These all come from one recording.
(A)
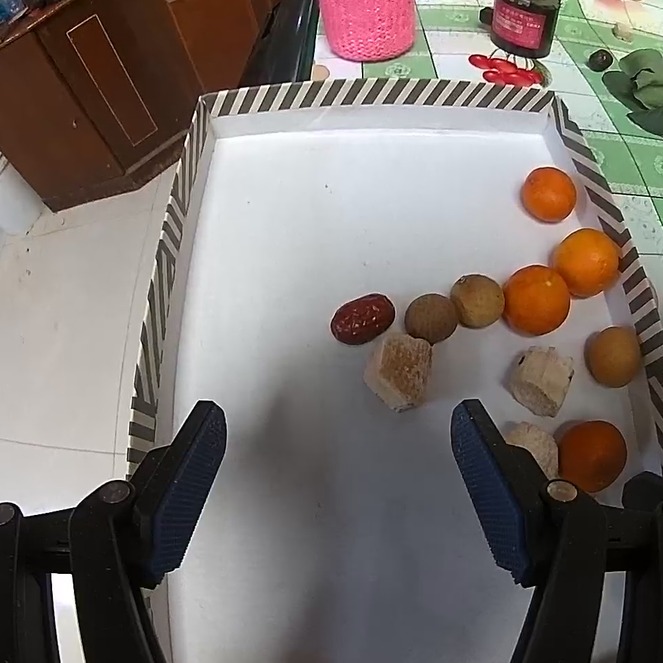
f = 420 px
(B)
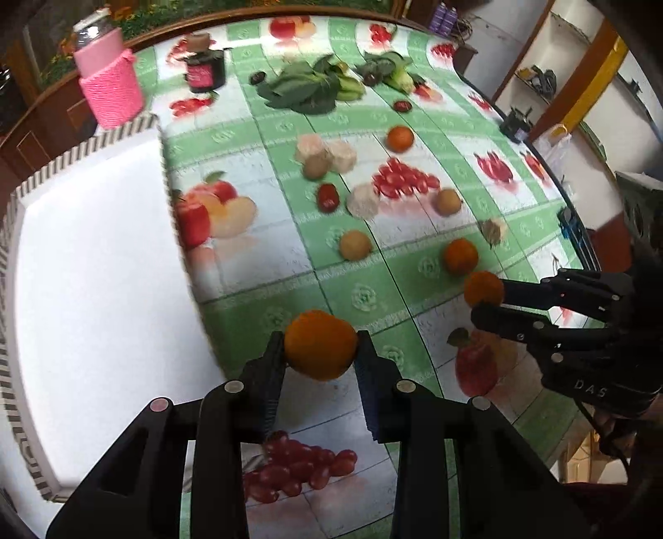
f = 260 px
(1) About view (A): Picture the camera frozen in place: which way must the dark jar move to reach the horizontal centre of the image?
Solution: left
